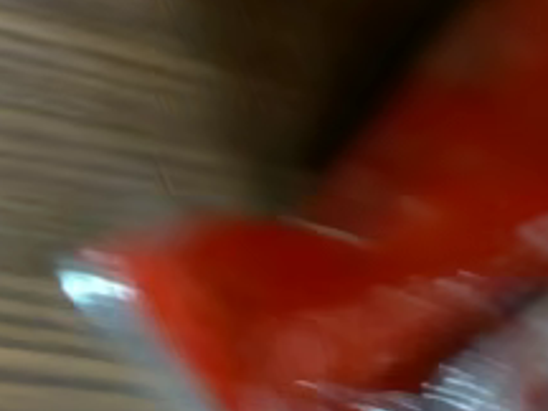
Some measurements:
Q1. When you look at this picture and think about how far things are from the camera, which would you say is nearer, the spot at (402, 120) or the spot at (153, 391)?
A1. The spot at (402, 120)

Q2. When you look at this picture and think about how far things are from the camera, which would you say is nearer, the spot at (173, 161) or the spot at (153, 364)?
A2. The spot at (173, 161)

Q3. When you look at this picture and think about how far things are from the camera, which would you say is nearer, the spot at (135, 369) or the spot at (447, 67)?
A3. The spot at (447, 67)

